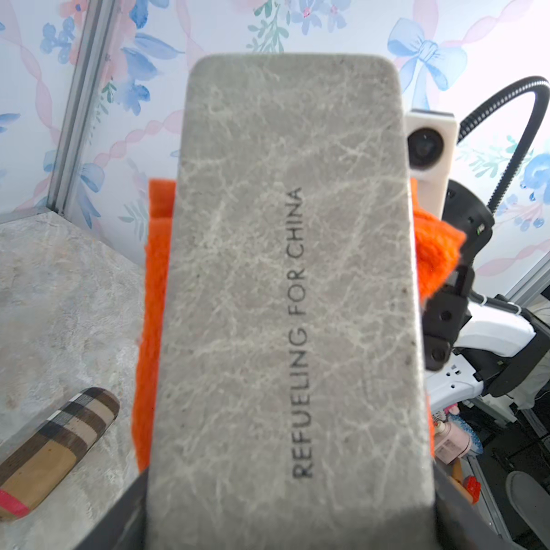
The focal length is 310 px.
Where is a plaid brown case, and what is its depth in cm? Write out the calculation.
Position in the image: (50, 452)
Opposite edges: (31, 434), (66, 475)
Size in the image = √((66 − 31)² + (475 − 434)²) = 54 px
Actual size ≈ 6.2 cm
Distance = focal length × actual size ÷ size in the image = 310 × 6.2 ÷ 54 = 35.6 cm
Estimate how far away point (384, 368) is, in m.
0.071
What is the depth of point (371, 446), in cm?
6.7
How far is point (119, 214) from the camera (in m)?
0.776
